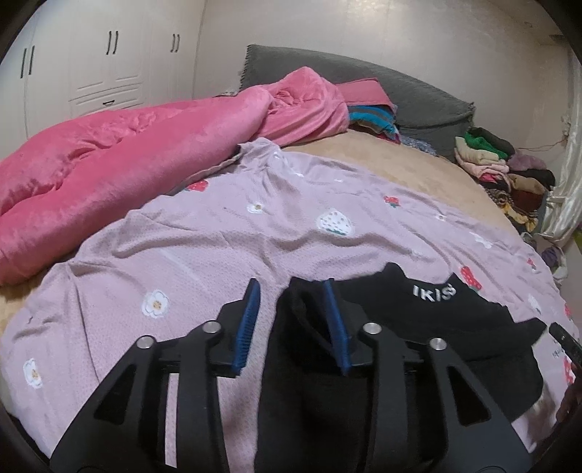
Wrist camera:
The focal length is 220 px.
**Question:** Distance of the pink strawberry-print sheet located at <218, 233> from camera < 72 cm?
**Answer:** yes

**Question:** Of the two, the small black garment located at <418, 320> and the bright pink duvet located at <119, 163>, which one is farther back? Answer in a sentence.
**Answer:** The bright pink duvet, it's more distant.

**Question:** Estimate the camera's range to pixel <394, 290>. Tell me briefly.
**Answer:** 26 cm from the camera.

**Question:** Checking: how far is pixel <459, 266> from my camera right now? Answer in a sentence.
**Answer:** The depth is 35 cm.

**Question:** How far away does pixel <276, 105> sit from the point where this was shot? Answer in a sentence.
**Answer:** I'd say 94 cm.

**Question:** Along the viewing direction, how far away is pixel <177, 243>? Answer in a sentence.
**Answer:** It's roughly 28 cm from the lens.

**Question:** Please compare pixel <381, 208> and pixel <470, 295> and say which is nearer to the camera. Answer in a sentence.
**Answer:** Pixel <470, 295> is nearer.

**Question:** What distance separates pixel <406, 255> from the camera? Answer in a sentence.
**Answer:** I'd estimate 34 cm.

